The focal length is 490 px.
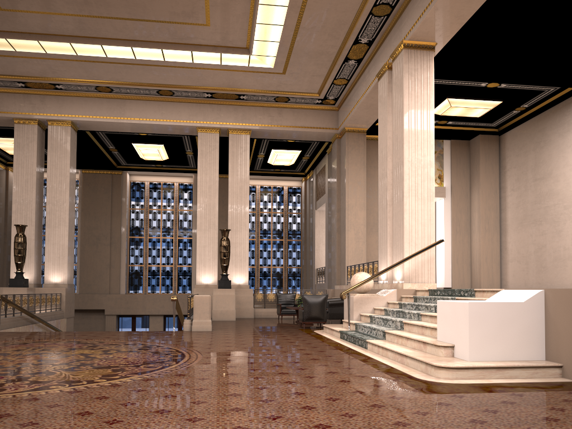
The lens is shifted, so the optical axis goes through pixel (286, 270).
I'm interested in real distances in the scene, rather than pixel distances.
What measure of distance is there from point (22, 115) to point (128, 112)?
3.28 metres

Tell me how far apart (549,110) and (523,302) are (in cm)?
1154

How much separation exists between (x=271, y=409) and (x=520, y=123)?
15.5 metres

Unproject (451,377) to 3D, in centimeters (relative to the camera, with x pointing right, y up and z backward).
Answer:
(175, -113, -519)

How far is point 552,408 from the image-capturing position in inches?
156

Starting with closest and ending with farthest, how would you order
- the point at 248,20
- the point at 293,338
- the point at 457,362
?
the point at 457,362 < the point at 293,338 < the point at 248,20

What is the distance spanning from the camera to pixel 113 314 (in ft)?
72.5

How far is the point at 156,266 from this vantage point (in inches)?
918

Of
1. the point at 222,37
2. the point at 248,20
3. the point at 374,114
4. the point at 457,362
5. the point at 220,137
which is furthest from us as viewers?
the point at 220,137

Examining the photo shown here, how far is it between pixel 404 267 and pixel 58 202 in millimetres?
11363

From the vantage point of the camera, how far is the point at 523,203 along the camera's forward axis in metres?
15.8

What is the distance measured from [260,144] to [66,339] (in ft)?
39.2

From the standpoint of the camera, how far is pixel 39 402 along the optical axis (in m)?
4.04

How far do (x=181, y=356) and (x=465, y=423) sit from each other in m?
4.44

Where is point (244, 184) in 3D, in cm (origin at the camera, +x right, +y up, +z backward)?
(-140, 292, -1661)

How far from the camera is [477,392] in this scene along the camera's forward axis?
178 inches

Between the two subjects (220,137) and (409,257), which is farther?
(220,137)

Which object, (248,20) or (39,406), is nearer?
(39,406)

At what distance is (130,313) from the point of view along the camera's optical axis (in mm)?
22095

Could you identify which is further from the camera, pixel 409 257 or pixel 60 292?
pixel 60 292

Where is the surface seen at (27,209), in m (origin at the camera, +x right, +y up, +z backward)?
(-8.24, 1.95, -15.67)

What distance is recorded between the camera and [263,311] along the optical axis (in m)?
16.4

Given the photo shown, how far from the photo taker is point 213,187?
54.0 feet
